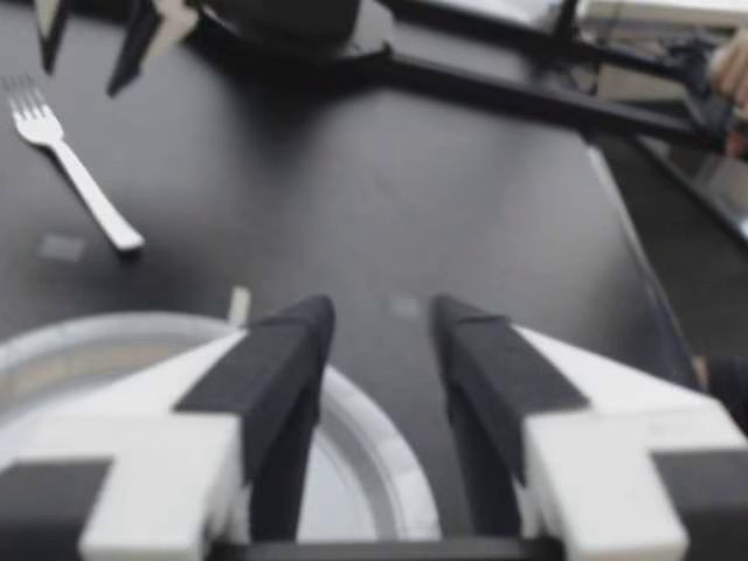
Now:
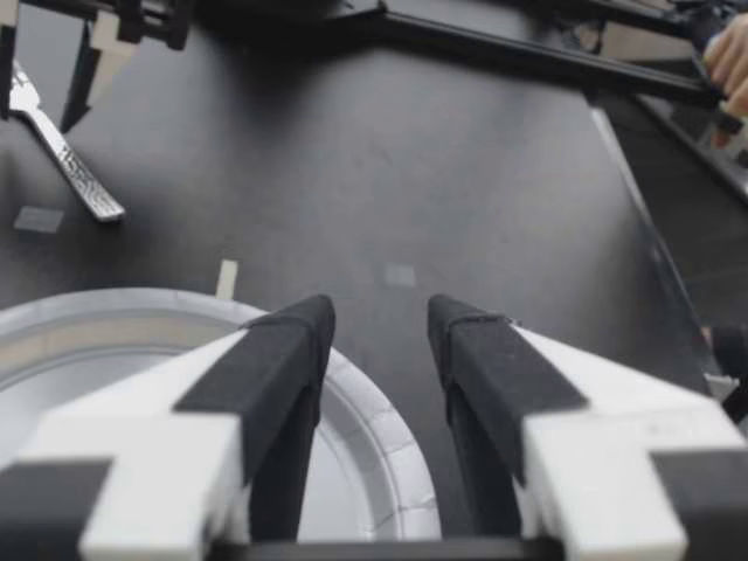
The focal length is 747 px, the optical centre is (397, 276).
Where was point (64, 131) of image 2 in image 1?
[87, 162]
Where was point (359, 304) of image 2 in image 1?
[364, 333]
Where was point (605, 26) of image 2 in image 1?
[601, 69]
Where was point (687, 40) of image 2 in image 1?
[681, 83]
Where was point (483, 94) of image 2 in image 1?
[483, 133]
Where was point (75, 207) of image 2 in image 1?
[95, 236]
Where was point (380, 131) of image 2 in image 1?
[385, 167]
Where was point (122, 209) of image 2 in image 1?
[140, 238]
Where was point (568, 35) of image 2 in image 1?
[566, 77]
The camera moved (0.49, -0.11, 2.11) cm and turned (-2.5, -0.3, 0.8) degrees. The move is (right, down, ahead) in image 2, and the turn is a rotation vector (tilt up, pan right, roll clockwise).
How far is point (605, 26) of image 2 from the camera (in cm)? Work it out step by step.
Match in image 1: (601, 69)
Lens distortion: small
Corrected for the turn = (601, 69) rotated by (2.5, 0.3, -0.8) degrees = (605, 30)
Shift in y = 30 - 26 = 4 px, too small to triangulate
Depth ≈ 87.1 cm
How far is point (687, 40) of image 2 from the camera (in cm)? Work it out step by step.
Match in image 1: (681, 83)
Lens distortion: small
Corrected for the turn = (681, 83) rotated by (2.5, 0.3, -0.8) degrees = (686, 43)
Shift in y = 43 - 40 = 3 px, too small to triangulate
Depth ≈ 85.7 cm
